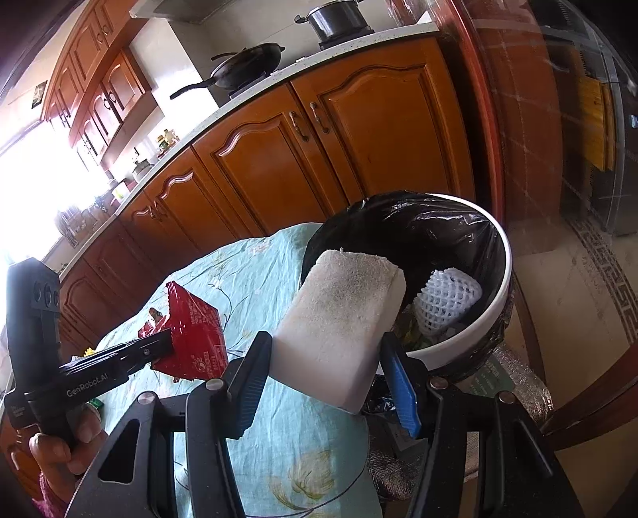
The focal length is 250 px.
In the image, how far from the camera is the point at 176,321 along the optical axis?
0.151 metres

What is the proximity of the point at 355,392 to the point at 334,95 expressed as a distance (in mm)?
744

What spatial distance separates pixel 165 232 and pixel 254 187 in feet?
2.235

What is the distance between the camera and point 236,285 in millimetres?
357

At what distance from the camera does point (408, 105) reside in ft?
1.816

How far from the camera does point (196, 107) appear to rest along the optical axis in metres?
0.882

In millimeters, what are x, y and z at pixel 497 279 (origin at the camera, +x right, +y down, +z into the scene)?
(149, 5, 174)

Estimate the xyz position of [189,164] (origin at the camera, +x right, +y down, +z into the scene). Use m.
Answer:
(-0.547, -0.441, 0.815)

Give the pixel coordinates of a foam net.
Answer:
(446,302)

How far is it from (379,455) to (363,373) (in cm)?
35.5

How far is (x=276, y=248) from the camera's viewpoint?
0.378 m

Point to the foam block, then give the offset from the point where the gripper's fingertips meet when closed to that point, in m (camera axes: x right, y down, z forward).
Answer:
(343, 323), offset (0.008, -0.014, -0.020)

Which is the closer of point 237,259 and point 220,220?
point 237,259

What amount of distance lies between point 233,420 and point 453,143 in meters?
0.811

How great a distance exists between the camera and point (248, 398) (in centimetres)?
7.7

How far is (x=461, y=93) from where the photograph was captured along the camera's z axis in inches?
19.86

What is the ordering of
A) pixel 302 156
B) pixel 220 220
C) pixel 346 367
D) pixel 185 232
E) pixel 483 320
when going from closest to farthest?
pixel 346 367 → pixel 483 320 → pixel 302 156 → pixel 220 220 → pixel 185 232

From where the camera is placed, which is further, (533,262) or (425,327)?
(533,262)

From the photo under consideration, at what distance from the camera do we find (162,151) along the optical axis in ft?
3.979
